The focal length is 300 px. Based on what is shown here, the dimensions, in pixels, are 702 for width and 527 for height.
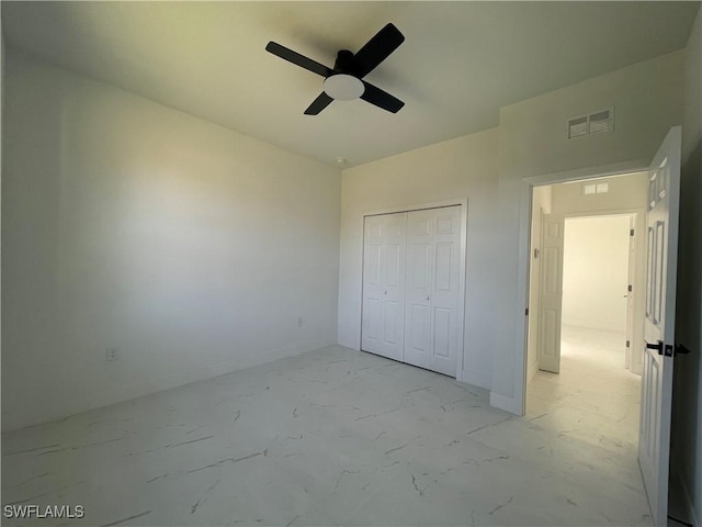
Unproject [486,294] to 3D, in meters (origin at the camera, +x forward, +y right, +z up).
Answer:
(3.30, 1.51, -0.35)

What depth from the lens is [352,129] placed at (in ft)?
11.0

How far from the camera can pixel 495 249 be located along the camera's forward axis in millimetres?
3213

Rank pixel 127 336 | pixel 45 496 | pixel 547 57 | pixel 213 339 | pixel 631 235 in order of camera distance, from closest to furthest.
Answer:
pixel 45 496 < pixel 547 57 < pixel 127 336 < pixel 213 339 < pixel 631 235

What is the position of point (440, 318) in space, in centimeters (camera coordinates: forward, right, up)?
(370, 112, -69)

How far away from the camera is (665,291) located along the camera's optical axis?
1.55 m

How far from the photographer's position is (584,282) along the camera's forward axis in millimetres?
6574

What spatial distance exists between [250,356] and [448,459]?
2.58 metres

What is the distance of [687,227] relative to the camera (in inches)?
74.0

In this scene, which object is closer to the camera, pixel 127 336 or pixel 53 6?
pixel 53 6

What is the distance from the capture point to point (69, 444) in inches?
82.6

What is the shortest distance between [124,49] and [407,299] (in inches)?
145

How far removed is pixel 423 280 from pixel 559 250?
5.96 ft

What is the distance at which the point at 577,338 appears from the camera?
5.63 meters

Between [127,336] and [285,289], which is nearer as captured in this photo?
[127,336]

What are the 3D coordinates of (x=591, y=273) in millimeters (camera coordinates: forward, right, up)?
(6496, 5280, -228)

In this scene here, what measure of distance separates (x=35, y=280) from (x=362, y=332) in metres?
3.57

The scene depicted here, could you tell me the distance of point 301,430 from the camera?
235 cm

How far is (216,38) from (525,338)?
3.42 metres

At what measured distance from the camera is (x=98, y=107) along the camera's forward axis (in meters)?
2.60

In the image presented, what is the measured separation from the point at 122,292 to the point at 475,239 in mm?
3648

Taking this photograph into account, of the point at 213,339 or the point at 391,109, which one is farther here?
the point at 213,339

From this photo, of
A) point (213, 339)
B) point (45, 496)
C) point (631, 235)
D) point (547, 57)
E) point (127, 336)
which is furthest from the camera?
point (631, 235)
